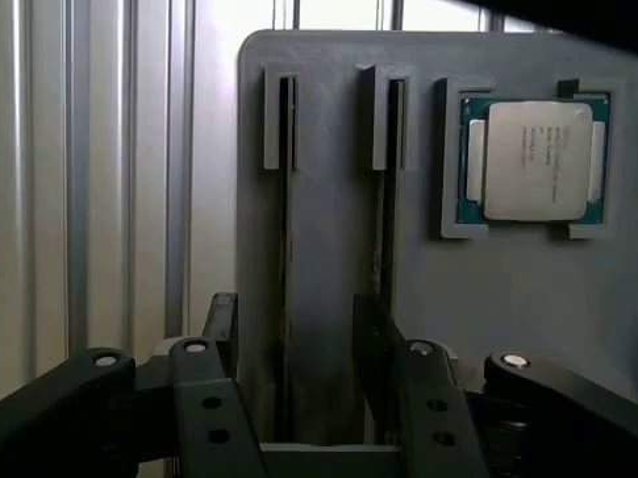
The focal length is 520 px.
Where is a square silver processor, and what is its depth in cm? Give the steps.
Position in the image: (537, 140)
Opposite edges: (534, 220), (540, 102)
Apparent span = √((540 − 534)² + (220 − 102)²) = 118 px
True span ≈ 4.2 cm
Depth = focal length × true span / apparent span = 520 × 4.2 / 118 = 18.5 cm
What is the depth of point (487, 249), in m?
0.199
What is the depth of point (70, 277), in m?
0.207
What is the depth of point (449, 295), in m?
0.200
